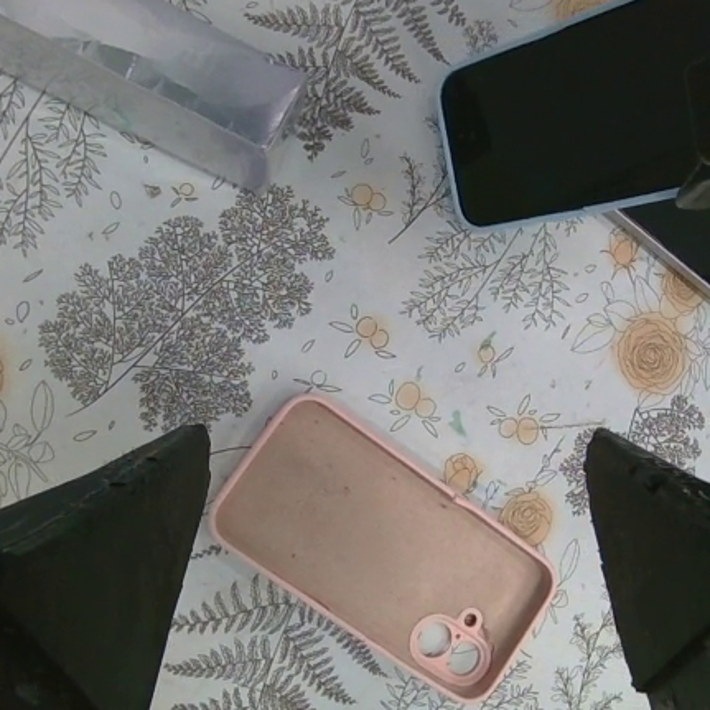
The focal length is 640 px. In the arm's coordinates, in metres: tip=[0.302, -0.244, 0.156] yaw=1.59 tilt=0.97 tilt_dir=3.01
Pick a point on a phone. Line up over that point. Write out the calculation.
Phone: at (569, 122)
Where the gripper would land: (330, 430)
Gap right in the image ≈ 0.086 m
Gap up in the image ≈ 0.124 m
Image right, in the arm's axes = (cos(yaw), sin(yaw)) = (cos(1.59), sin(1.59)) = (-0.019, 1.000)
Image up, in the arm's axes = (-sin(yaw), cos(yaw)) = (-1.000, -0.019)
Move = gap right · image right + gap up · image up = 0.086 · (-0.019, 1.000) + 0.124 · (-1.000, -0.019) = (-0.126, 0.084) m
Target = tip + move = (0.302, -0.244) + (-0.126, 0.084) = (0.176, -0.160) m
Distance to move = √((-0.126)² + 0.084²) = 0.151 m
Lined up already (within 0.02 m)? 0.151 ≥ 0.02, so no
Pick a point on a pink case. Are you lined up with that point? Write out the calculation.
Pink case: at (326, 509)
Where the gripper would land: (330, 430)
Gap right in the image ≈ -0.001 m
Gap up in the image ≈ -0.034 m
Image right, in the arm's axes = (cos(yaw), sin(yaw)) = (cos(1.59), sin(1.59)) = (-0.019, 1.000)
Image up, in the arm's axes = (-sin(yaw), cos(yaw)) = (-1.000, -0.019)
Move = gap right · image right + gap up · image up = -0.001 · (-0.019, 1.000) + (-0.034) · (-1.000, -0.019) = (0.034, 0.000) m
Target = tip + move = (0.302, -0.244) + (0.034, 0.000) = (0.336, -0.244) m
Distance to move = √(0.034² + 0.000²) = 0.034 m
Lined up (within 0.02 m)? 0.034 ≥ 0.02, so no
